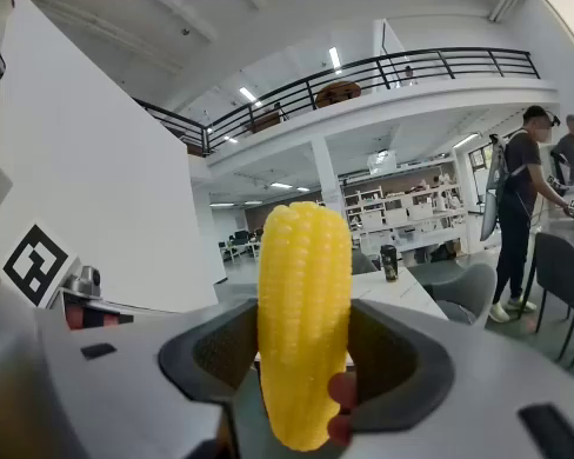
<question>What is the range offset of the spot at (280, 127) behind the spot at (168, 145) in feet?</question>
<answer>5.0 ft</answer>
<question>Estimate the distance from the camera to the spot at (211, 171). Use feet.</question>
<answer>12.0 ft</answer>
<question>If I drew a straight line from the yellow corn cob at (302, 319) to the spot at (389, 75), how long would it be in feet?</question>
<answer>12.2 ft</answer>
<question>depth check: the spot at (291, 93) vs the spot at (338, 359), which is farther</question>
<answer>the spot at (291, 93)</answer>
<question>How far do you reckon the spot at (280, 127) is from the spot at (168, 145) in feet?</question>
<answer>6.7 ft</answer>
